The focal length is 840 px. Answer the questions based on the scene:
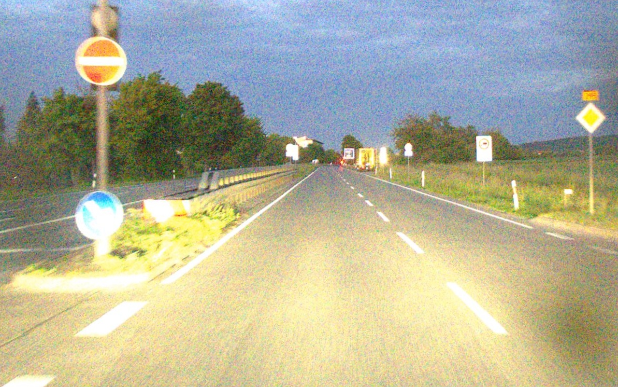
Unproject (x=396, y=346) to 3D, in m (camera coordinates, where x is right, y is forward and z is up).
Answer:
(0.72, 6.95, -1.20)

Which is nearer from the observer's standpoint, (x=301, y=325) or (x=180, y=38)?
(x=301, y=325)

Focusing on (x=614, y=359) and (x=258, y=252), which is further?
(x=258, y=252)

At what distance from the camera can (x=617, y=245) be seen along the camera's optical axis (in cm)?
1565

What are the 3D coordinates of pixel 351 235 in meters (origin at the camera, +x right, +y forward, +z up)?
(0.85, 16.80, -0.81)

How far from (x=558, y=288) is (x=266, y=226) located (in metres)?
9.60

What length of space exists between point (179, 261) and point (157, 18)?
321cm

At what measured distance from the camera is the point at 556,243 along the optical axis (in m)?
16.0

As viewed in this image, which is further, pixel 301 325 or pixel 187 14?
pixel 187 14

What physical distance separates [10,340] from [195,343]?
1.48 metres

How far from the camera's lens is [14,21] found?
36.3 ft

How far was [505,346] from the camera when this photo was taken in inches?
272

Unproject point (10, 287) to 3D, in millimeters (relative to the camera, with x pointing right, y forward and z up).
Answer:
(-3391, 9837, -1007)

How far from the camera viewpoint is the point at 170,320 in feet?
25.8

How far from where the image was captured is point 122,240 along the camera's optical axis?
44.1 feet

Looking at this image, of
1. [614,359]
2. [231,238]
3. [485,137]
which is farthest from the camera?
[485,137]

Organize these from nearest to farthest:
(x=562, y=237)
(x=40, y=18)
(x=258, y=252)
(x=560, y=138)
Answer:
(x=40, y=18)
(x=258, y=252)
(x=562, y=237)
(x=560, y=138)

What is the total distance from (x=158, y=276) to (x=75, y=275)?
1.14m

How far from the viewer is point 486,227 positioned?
65.0ft

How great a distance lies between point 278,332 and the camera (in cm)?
739

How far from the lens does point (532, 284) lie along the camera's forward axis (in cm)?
1046

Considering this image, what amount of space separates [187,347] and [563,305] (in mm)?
4329

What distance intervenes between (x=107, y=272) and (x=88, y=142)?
52.9m
